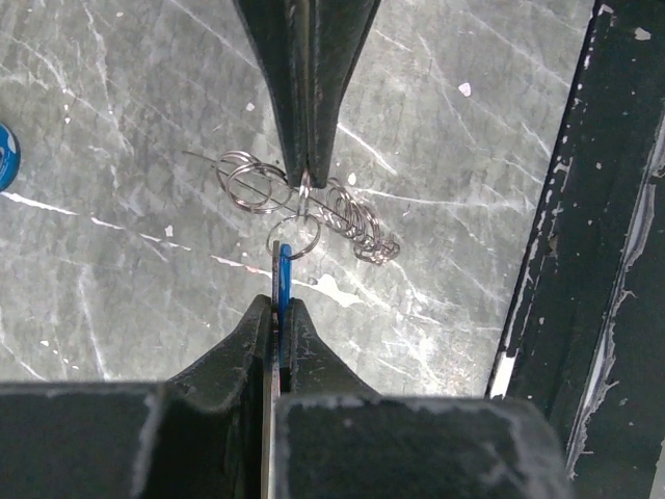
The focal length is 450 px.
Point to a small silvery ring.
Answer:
(295, 235)

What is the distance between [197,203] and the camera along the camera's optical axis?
0.331 metres

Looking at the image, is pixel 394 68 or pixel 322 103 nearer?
pixel 322 103

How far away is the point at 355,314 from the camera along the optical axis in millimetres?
326

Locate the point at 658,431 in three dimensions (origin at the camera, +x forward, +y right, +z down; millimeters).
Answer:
(317, 221, 124)

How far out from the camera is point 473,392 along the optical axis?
32.3 cm

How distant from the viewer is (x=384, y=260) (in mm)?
329

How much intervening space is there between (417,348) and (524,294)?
85 mm

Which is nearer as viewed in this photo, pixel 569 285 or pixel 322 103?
pixel 322 103

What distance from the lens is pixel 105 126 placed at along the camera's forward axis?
33.5 centimetres

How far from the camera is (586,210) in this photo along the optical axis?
1.080ft

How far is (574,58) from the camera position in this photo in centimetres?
33.8

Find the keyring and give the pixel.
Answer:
[329, 206]

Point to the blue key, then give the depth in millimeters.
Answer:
[283, 272], 137 millimeters

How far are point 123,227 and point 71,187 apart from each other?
0.173 ft

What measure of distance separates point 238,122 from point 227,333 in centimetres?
15.8

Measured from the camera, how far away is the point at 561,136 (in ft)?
1.096

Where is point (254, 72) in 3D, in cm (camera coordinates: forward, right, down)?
(33.7, -6.0, -13.5)

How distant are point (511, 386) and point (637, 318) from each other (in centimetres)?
9.7
